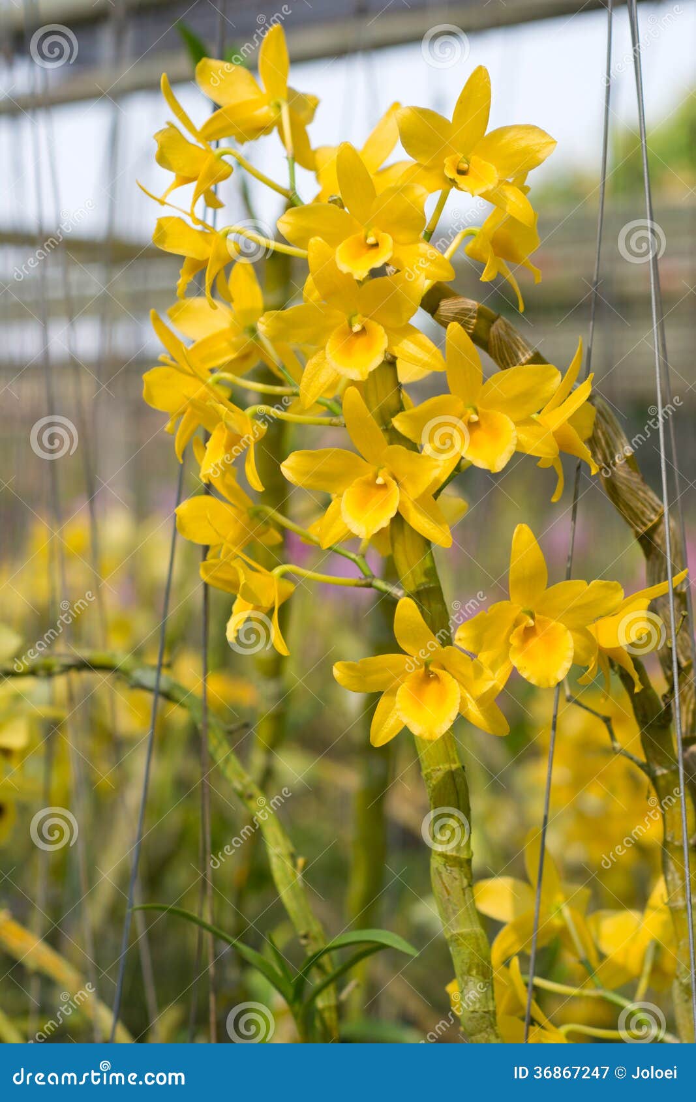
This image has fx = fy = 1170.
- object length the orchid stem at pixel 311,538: 4.5 centimetres.
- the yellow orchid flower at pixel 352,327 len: 5.4 centimetres.
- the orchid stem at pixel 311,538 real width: 0.3 centimetres.
